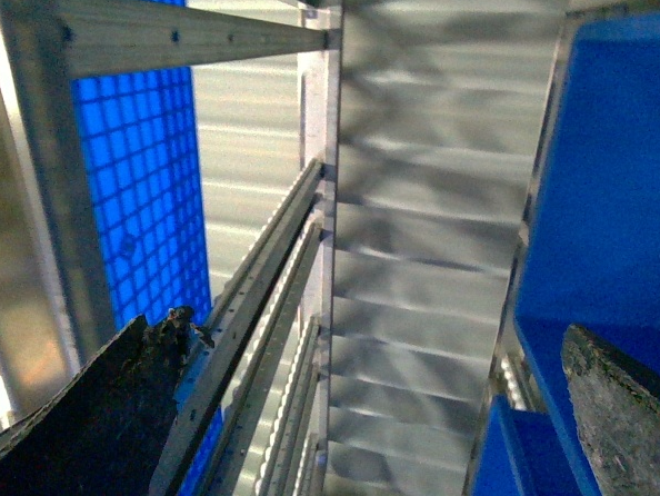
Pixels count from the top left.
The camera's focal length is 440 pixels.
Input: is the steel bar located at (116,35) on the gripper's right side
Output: no
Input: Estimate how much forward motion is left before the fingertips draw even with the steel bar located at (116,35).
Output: Around 158 millimetres to go.
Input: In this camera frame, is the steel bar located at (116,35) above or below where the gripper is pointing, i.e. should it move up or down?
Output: Shift up, then it points at the steel bar located at (116,35).
